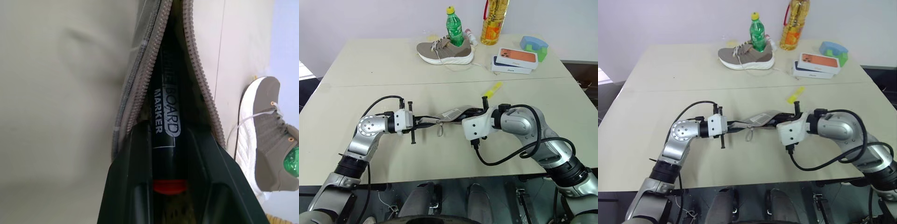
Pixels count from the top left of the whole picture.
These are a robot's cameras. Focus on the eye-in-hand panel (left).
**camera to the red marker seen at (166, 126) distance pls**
0.081m.

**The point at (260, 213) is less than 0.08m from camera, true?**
Yes.

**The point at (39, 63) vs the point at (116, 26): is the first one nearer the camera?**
Yes.

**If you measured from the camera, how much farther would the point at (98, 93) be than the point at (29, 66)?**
0.037m.

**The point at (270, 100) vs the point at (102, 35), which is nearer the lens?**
The point at (102, 35).

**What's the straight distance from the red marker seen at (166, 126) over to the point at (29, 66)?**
0.101m.

